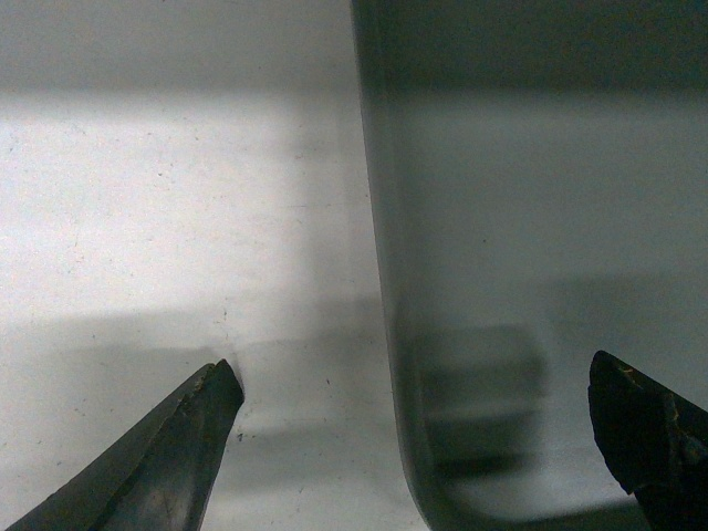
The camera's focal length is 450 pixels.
- How far away does the spot at pixel column 43, row 131 sit from the point where this was shot, in centimetres? Number only.
= 11.7
- what is distance of the spot at pixel column 337, row 440 to the camera
(in centimetres) Number only.
= 10.7
- is the spot at pixel column 383, row 414 further away than 7 centimeters from cam
= Yep
- What's the camera's distance to the spot at pixel column 403, row 139, in centimetres? Number only.
= 12.8
- In three-dimensional space, how far apart are the spot at pixel column 43, row 131 and the spot at pixel column 197, row 393, in centimetres? Number only.
= 8.7
